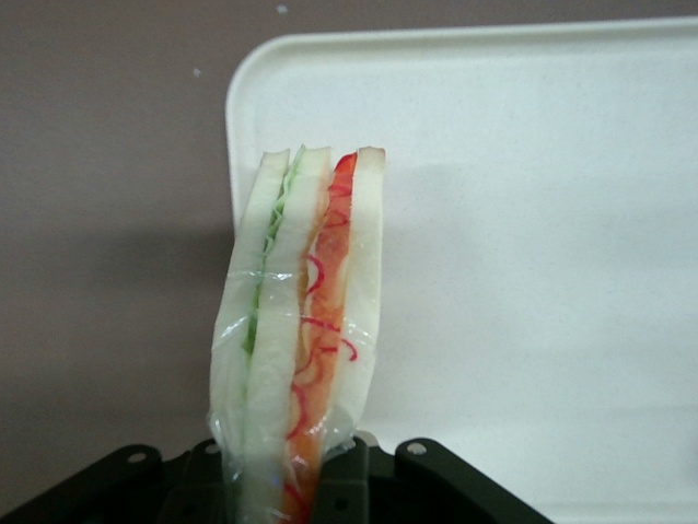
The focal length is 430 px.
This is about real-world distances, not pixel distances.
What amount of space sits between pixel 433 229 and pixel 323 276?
110 millimetres

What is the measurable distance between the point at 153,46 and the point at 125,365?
0.550 ft

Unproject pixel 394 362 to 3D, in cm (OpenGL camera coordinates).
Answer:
(2.4, -5.4, -22.6)

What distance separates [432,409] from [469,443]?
2.9cm

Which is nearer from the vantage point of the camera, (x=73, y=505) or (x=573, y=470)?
(x=73, y=505)

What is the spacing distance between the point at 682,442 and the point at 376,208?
22.8cm

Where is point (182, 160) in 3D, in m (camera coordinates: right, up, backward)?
(-0.085, 0.052, -0.216)

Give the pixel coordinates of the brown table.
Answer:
(107, 218)

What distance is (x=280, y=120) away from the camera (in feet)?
0.68

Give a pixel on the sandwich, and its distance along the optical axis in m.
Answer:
(299, 338), 0.111 m

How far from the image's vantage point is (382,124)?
0.680 ft

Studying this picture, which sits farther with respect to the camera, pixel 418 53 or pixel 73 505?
pixel 418 53

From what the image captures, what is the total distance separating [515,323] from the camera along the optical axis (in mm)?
220

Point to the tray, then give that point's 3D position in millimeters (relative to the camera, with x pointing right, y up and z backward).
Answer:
(524,218), at (88, 22, -212)

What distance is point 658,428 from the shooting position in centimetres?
22.7

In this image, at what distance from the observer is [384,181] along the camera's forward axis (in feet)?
0.69

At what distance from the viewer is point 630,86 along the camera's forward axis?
0.659 ft

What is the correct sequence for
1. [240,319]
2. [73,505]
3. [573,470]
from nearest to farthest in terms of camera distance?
1. [73,505]
2. [240,319]
3. [573,470]

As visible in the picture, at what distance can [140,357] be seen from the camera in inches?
9.19

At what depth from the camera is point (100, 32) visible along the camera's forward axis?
208mm
